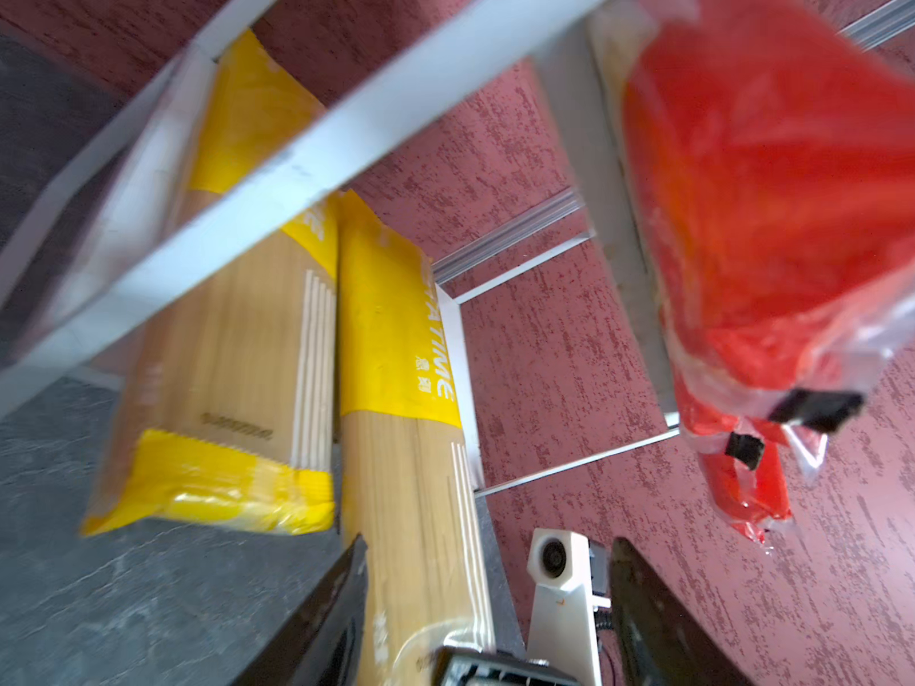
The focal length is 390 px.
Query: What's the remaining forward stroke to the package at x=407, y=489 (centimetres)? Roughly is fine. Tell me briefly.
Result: 8 cm along the approach axis.
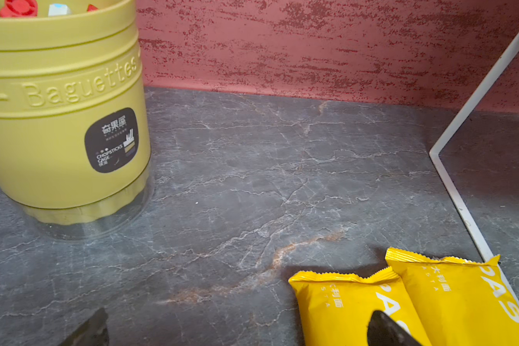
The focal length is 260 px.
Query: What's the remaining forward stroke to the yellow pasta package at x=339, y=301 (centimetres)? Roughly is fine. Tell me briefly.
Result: 6 cm along the approach axis.
